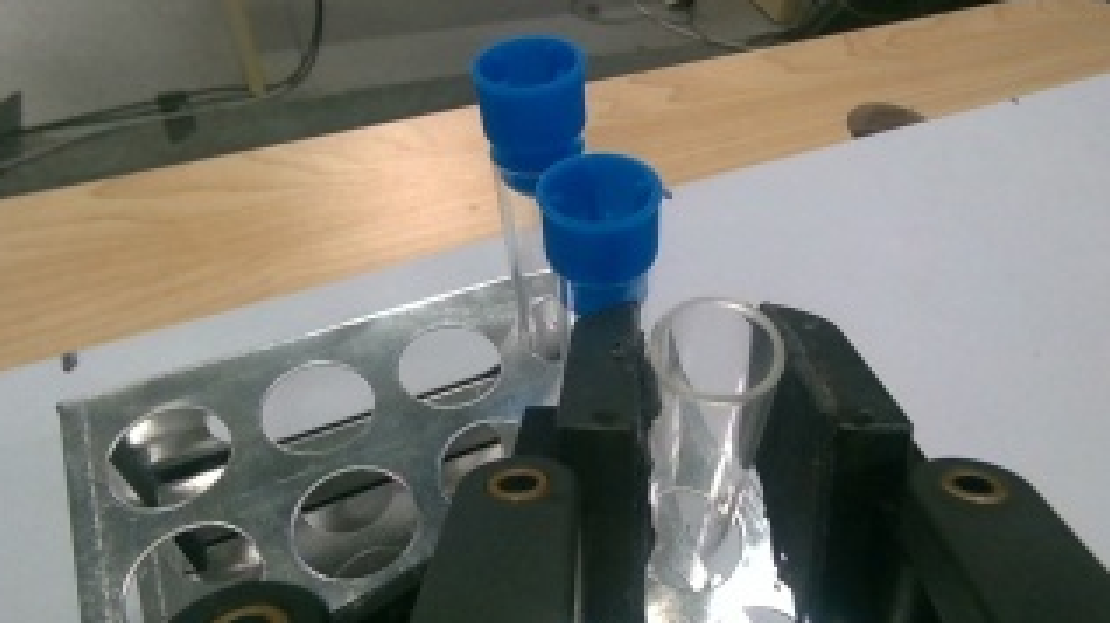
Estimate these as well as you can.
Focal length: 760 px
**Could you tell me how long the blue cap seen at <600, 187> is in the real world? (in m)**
Roughly 0.018m.

